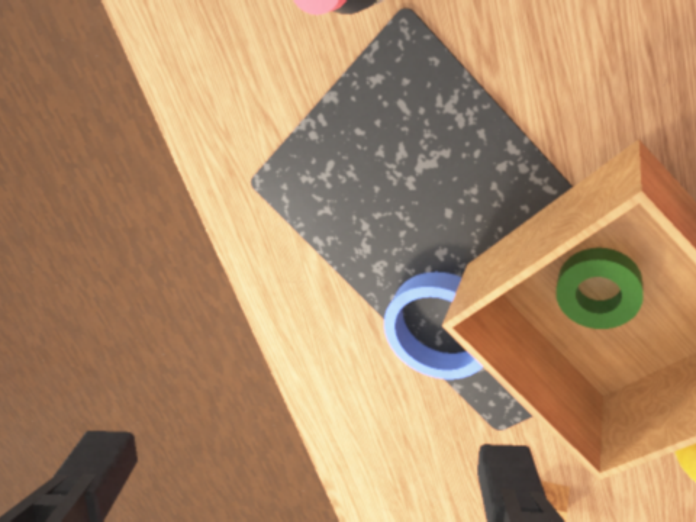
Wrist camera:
From where the camera stands, is the cube @ (557, 496) or the bin @ (651, 357) closer? Answer in a sentence.
=> Between the cube @ (557, 496) and the bin @ (651, 357), the one more in the foreground is the bin.
how far away is the spot at (315, 518) from the camera in this shot
Answer in a sentence.
=> The spot at (315, 518) appears at a camera distance of 71.6 inches.
Pick the farther one: the spot at (224, 218) or the spot at (92, 331). Answer in a sentence.
=> Looking at the spot at (224, 218) and the spot at (92, 331), the one further back is the spot at (92, 331).
What's the depth of the spot at (382, 106) in this frame? Answer in a sentence.
=> The distance between the lens and the spot at (382, 106) is 18.1 inches.
From where this photo was taken, how far away is the spot at (164, 390)? Answer in a sentence.
=> The depth at the spot at (164, 390) is 70.0 inches.
please estimate depth for the spot at (534, 315)
Answer in a sentence.
=> Looking through the camera, the spot at (534, 315) is about 19.5 inches away.
